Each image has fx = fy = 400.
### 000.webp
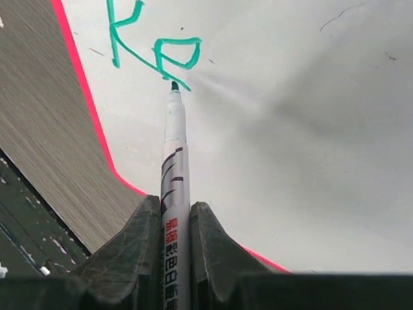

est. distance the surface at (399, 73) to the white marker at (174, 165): 79mm
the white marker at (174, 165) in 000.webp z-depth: 141mm
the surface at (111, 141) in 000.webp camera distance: 296mm
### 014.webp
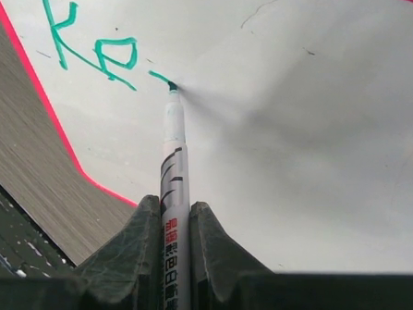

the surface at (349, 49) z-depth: 117mm
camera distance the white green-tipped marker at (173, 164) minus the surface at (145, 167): -125mm
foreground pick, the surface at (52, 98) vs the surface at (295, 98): the surface at (295, 98)
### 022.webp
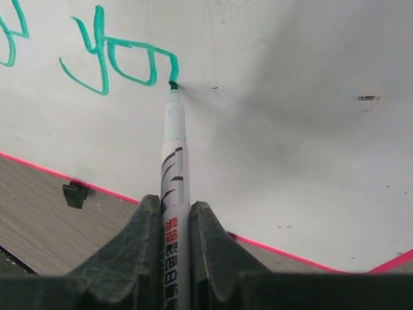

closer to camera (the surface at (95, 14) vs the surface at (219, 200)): the surface at (95, 14)
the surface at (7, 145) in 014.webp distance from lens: 401mm
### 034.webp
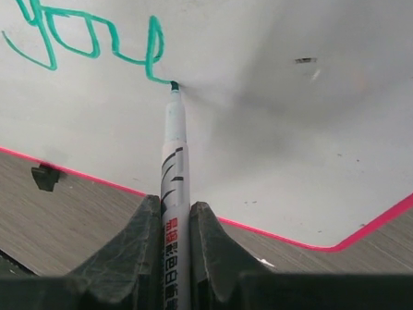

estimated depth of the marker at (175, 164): 143mm
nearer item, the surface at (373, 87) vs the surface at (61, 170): the surface at (373, 87)
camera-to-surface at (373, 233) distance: 343mm
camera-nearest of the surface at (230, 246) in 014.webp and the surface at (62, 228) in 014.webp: the surface at (230, 246) in 014.webp
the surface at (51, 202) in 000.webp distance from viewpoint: 413mm
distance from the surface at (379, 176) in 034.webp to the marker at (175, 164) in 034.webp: 109mm
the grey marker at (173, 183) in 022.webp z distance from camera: 137mm
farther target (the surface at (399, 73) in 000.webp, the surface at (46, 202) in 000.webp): the surface at (46, 202) in 000.webp
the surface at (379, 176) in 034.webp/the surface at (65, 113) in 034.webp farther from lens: the surface at (65, 113) in 034.webp
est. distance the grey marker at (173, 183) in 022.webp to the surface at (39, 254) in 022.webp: 322mm
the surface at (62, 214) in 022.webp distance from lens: 386mm
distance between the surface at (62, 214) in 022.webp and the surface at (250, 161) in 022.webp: 245mm
